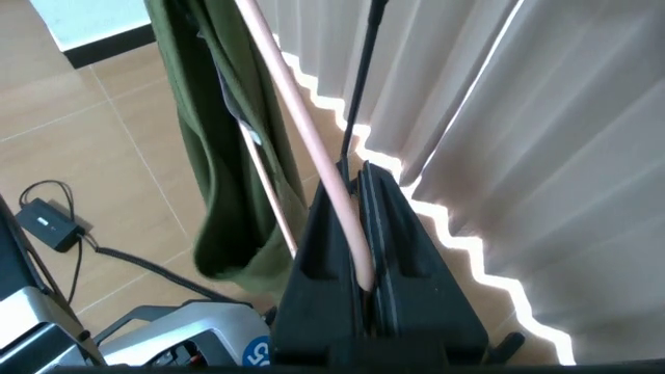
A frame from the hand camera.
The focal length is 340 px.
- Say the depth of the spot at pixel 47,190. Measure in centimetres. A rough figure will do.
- 119 centimetres
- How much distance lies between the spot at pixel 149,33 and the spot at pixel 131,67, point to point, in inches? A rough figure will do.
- 8 inches
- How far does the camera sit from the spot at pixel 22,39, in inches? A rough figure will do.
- 60 inches
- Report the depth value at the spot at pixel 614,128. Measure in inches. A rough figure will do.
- 25 inches
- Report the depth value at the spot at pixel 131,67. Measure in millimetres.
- 1476 millimetres
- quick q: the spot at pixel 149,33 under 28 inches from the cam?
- No
